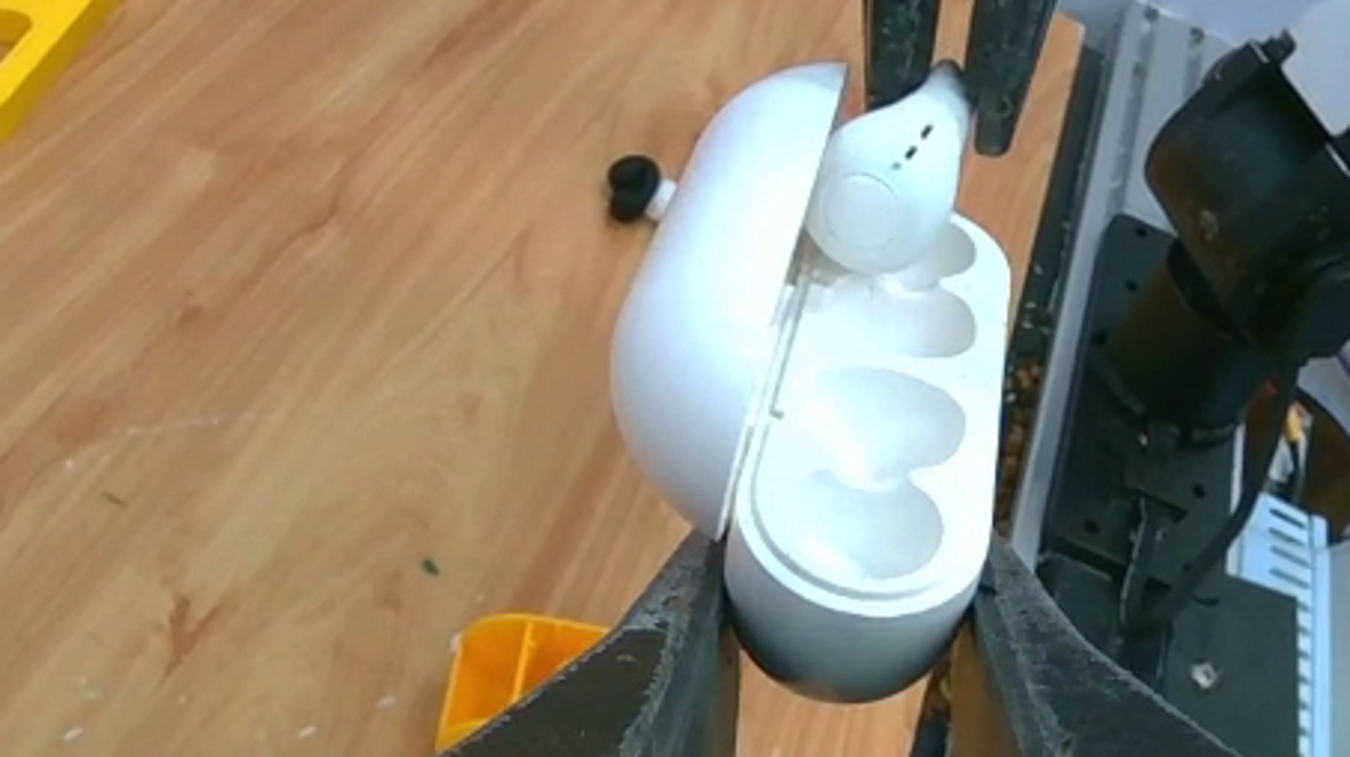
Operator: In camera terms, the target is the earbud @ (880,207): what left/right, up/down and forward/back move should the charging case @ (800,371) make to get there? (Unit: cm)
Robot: Right 0.8 centimetres / up 1.7 centimetres / forward 0.7 centimetres
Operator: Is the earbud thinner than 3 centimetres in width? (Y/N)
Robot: Y
